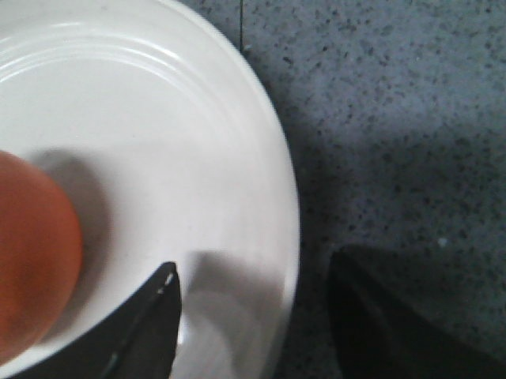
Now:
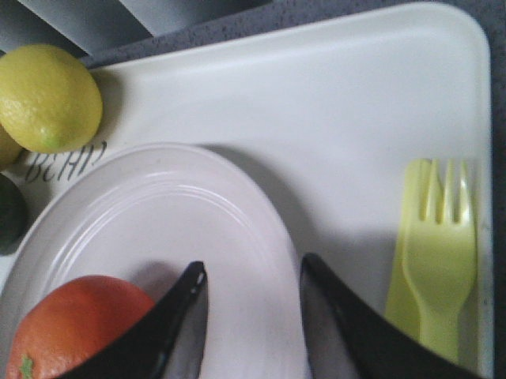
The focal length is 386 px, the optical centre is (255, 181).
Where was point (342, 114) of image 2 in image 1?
out of view
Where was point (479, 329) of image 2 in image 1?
out of view
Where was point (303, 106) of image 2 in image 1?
out of view
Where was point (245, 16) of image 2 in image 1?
out of view
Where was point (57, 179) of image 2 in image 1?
out of view
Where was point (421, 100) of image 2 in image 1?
out of view
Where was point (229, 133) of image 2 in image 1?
out of view
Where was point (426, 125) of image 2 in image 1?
out of view
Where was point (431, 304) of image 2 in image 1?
out of view
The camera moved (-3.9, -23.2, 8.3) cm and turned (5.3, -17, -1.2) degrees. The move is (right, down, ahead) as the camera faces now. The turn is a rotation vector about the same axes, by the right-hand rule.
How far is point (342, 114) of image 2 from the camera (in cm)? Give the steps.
In image 1: out of view, so can't triangulate
Depth ≈ 19.0 cm
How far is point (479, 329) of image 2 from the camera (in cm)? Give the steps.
In image 1: out of view, so can't triangulate
Depth ≈ 13.5 cm
